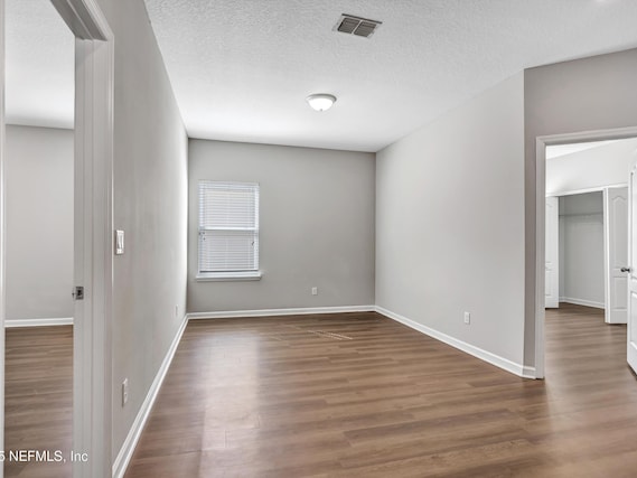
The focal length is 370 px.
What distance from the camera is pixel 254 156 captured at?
5843 mm

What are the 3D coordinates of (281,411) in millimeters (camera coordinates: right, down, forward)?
(-257, 1198, 2544)

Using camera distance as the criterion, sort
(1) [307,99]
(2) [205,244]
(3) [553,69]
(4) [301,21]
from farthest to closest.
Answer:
(2) [205,244]
(1) [307,99]
(3) [553,69]
(4) [301,21]

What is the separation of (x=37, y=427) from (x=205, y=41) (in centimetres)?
291

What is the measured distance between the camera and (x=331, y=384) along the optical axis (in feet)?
9.92

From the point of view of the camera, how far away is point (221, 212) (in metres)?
5.75

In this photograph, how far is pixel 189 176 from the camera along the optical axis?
5.58m

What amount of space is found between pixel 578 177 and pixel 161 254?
670 cm

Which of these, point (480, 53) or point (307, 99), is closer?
point (480, 53)

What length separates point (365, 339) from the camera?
14.6ft

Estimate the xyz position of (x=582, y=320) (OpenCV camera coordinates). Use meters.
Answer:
(4.09, 1.27, 5.62)

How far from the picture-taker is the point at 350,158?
6268 millimetres

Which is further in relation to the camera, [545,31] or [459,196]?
[459,196]

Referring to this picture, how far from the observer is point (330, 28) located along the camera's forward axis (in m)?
2.67

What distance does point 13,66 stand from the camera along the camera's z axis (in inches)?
132

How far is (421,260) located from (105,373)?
13.2 feet

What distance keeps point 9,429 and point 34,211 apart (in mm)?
3923

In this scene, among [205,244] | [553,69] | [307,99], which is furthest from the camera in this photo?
[205,244]

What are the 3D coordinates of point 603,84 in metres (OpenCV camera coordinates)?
(2.32, -1.26, 2.95)

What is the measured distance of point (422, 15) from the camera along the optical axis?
2485 mm

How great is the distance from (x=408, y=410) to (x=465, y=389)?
26.6 inches

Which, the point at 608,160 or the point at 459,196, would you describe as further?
the point at 608,160

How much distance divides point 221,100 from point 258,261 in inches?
103
